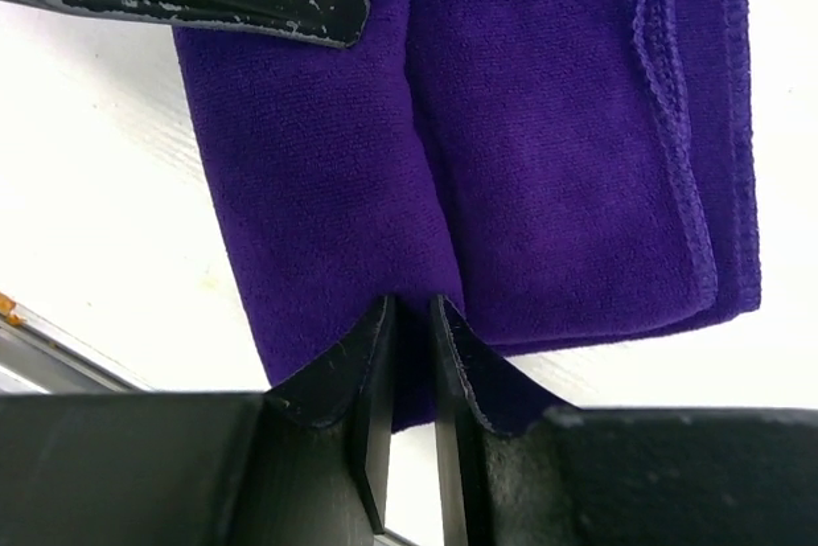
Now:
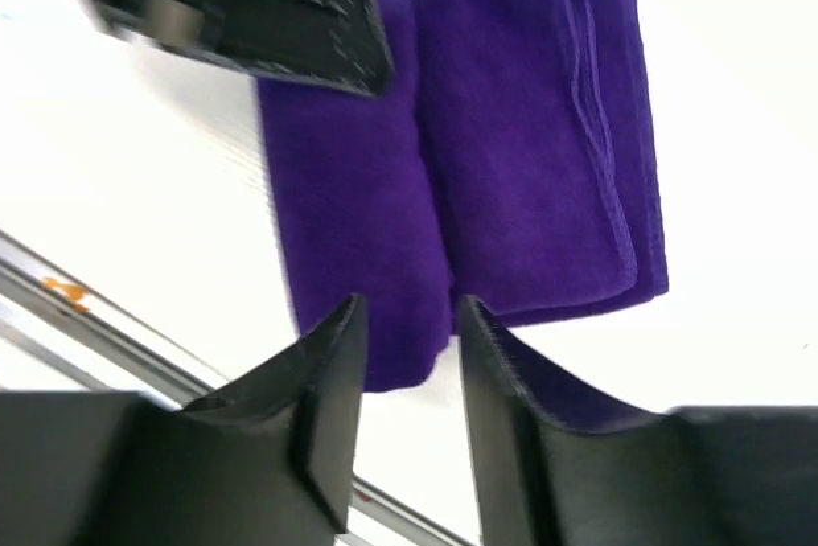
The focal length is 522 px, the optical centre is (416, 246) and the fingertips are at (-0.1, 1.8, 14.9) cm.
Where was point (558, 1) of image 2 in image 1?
out of view
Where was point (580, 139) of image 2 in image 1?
[643, 99]
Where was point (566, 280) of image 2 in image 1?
[614, 302]
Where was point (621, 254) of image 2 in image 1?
[696, 265]
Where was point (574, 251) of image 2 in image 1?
[627, 261]
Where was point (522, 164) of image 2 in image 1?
[558, 138]
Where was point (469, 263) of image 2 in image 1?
[482, 278]
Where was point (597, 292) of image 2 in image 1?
[659, 318]
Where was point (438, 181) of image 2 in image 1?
[439, 164]
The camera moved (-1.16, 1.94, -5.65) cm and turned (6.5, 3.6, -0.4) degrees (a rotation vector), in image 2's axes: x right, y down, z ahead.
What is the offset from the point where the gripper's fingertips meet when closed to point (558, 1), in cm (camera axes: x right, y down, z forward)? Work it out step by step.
Same point in image 1: out of view, so can't triangulate
Depth ≈ 19.7 cm
Right of the camera = (x - centre x) · depth / focal length = (558 - 416) · 19.7 / 522 = 5.4 cm
Down from the camera = (y - centre y) · depth / focal length = (1 - 246) · 19.7 / 522 = -9.2 cm
Offset = (right, down, depth) - fingertips = (5.4, -9.2, 19.7) - (-0.1, 1.8, 14.9) = (5.5, -11.0, 4.8) cm
Between the fingers? no
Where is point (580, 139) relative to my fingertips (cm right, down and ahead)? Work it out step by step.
Same point in image 1: (643, 99)
Lens distortion: small
Corrected for the turn = (643, 99) rotated by (-6.5, -3.6, 0.4) degrees = (601, 165)
Disparity in y = 165 - 139 = 26 px
Pixels from centre = 165 - 246 = -81 px
Depth = (focal length · move down - pixels from centre · move ahead) / disparity = (522 · 1.94 - (-81) · (-5.65)) / 26 = (1012.68 - 457.65) / 26 = 555.03 / 26 = 21.3 cm
Right of the camera = (x - centre x) · depth / focal length = (580 - 416) · 21.3 / 522 = 6.7 cm
Down from the camera = (y - centre y) · depth / focal length = (139 - 246) · 21.3 / 522 = -4.4 cm
Offset = (right, down, depth) - fingertips = (6.7, -4.4, 21.3) - (-0.1, 1.8, 14.9) = (6.8, -6.2, 6.4) cm
Between the fingers? no
